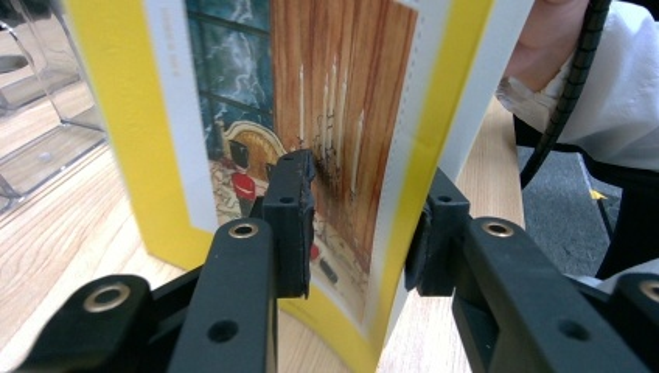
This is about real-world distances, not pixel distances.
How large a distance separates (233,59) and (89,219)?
0.532 ft

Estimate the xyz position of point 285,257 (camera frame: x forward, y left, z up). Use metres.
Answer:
(0.082, 0.011, -0.017)

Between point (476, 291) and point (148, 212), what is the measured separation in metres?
0.16

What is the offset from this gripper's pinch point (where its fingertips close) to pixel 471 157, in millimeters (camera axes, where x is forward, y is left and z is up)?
(180, -113, 27)

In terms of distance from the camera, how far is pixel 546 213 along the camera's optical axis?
109.7 centimetres

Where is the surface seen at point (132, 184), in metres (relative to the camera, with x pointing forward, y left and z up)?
(0.167, 0.098, 0.001)

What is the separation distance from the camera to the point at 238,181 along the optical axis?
146 millimetres

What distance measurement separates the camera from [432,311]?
184 millimetres

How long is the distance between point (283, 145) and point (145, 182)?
8.0 centimetres

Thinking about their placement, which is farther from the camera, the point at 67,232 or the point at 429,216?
the point at 67,232

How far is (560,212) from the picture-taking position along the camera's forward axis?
1.10 metres

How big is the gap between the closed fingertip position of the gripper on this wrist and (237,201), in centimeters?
6.7

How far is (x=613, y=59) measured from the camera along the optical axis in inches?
9.62

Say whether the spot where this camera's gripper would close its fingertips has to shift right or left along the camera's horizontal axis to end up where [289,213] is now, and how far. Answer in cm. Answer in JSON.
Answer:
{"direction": "left", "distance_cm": 1.9}

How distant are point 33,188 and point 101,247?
7.9cm

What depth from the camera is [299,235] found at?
0.08 meters

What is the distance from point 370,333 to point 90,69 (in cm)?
15.0

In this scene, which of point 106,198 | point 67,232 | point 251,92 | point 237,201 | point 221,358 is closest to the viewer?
point 221,358

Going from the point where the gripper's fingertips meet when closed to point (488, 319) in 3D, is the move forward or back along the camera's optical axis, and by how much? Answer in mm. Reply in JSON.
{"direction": "back", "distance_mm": 40}

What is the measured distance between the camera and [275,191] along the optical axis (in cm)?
8.6

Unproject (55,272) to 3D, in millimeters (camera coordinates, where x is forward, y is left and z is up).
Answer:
(182, 150, -47)

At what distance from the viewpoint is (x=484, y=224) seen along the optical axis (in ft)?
0.25

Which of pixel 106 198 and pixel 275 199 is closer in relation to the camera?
pixel 275 199

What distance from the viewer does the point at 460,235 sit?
82 mm

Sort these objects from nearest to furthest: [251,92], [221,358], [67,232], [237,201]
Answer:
1. [221,358]
2. [251,92]
3. [237,201]
4. [67,232]

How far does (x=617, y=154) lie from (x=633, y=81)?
90 mm

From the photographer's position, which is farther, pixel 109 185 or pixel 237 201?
pixel 109 185
